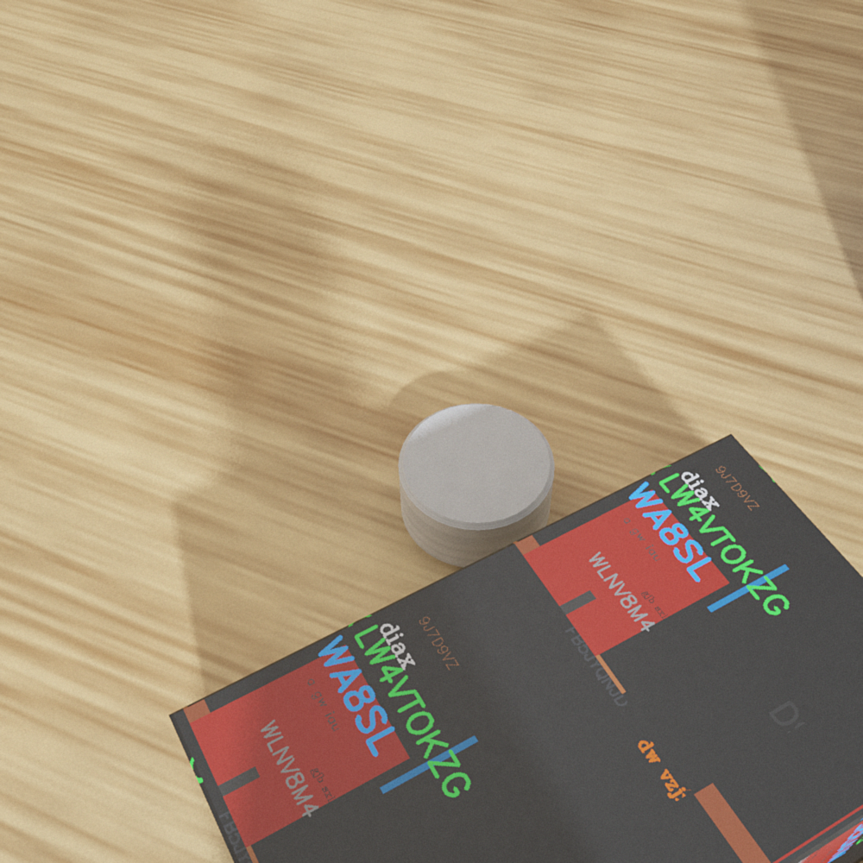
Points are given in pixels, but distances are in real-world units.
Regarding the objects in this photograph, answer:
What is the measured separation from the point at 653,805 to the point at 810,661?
0.04 metres

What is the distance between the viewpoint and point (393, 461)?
311 millimetres

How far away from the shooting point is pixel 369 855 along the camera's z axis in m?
0.18

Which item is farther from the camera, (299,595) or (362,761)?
(299,595)

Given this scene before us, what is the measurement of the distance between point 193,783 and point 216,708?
70mm

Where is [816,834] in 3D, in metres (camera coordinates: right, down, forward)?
(0.062, 0.065, 0.182)

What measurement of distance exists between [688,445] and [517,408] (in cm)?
4.9

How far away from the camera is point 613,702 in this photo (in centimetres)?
19.6

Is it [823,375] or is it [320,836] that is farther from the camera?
[823,375]

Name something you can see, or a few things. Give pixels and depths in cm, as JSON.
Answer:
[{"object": "cylinder", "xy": [474, 481], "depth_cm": 28.1}]

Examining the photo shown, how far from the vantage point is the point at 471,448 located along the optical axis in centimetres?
28.8

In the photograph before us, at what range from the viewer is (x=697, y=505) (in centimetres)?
22.1

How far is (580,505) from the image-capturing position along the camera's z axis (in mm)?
302

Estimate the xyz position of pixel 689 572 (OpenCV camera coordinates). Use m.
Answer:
(0.048, 0.027, 0.212)

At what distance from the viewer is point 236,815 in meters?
0.18

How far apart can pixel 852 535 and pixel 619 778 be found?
13.6 centimetres

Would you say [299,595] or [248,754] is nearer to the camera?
[248,754]

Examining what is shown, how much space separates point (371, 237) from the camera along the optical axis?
0.37 metres
